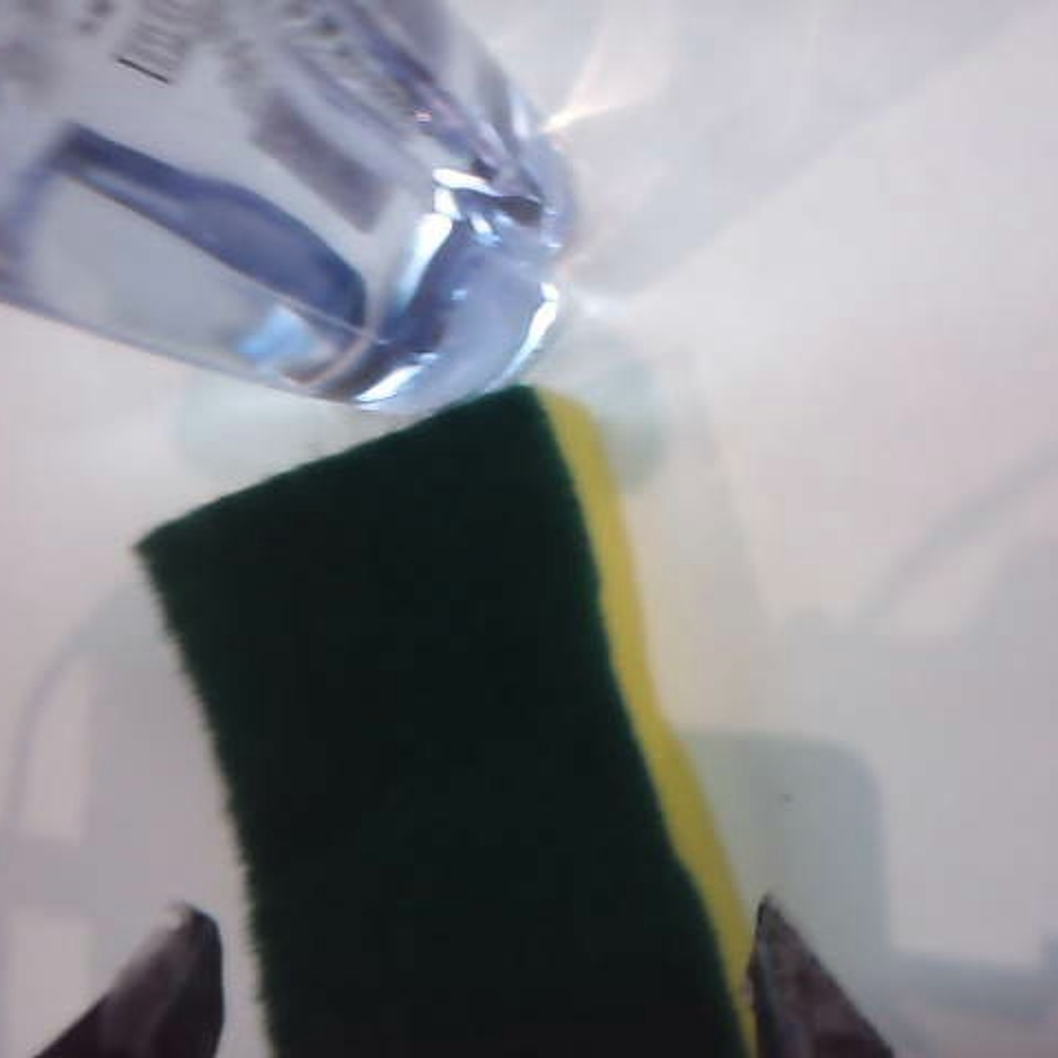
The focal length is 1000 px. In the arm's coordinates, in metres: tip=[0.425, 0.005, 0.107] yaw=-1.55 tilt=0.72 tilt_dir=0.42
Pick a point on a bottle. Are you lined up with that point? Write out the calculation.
Bottle: pixel (305, 197)
Where the gripper would land, going straight down: (624, 832)
Error right in the image ≈ -0.022 m
Error up in the image ≈ 0.072 m
Image right, in the arm's axes = (cos(yaw), sin(yaw)) = (cos(-1.55), sin(-1.55)) = (0.021, -1.000)
Image up, in the arm's axes = (-sin(yaw), cos(yaw)) = (1.000, 0.021)
Move = error right * image right + error up * image up = -0.022 * (0.021, -1.000) + 0.072 * (1.000, 0.021) = (0.072, 0.024) m
Target = tip + move = (0.425, 0.005) + (0.072, 0.024) = (0.497, 0.029) m
Length of the move = sqrt(0.072^2 + 0.024^2) = 0.076 m
Lined up (within 0.02 m)? 0.076 >= 0.02, so no
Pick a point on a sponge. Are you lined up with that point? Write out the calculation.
Sponge: pixel (488, 876)
Where the gripper would land, going straight down: (624, 832)
Error right in the image ≈ -0.020 m
Error up in the image ≈ -0.008 m
Image right, in the arm's axes = (cos(yaw), sin(yaw)) = (cos(-1.55), sin(-1.55)) = (0.021, -1.000)
Image up, in the arm's axes = (-sin(yaw), cos(yaw)) = (1.000, 0.021)
Move = error right * image right + error up * image up = -0.020 * (0.021, -1.000) + (-0.008) * (1.000, 0.021) = (-0.008, 0.020) m
Target = tip + move = (0.425, 0.005) + (-0.008, 0.020) = (0.417, 0.025) m
Length of the move = sqrt((-0.008)^2 + 0.020^2) = 0.022 m
Lined up (within 0.02 m)? 0.022 >= 0.02, so no
